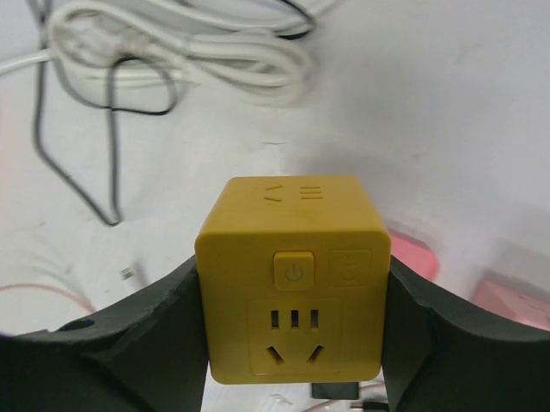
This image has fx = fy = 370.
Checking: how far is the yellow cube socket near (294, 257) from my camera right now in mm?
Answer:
around 105 mm
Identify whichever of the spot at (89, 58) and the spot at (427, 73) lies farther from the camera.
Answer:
the spot at (89, 58)
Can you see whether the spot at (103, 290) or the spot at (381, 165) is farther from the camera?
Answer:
the spot at (103, 290)
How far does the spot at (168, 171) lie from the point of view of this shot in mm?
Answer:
around 266 mm
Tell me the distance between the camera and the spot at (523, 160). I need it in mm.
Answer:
around 221 mm
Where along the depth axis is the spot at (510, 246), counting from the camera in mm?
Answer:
around 231 mm
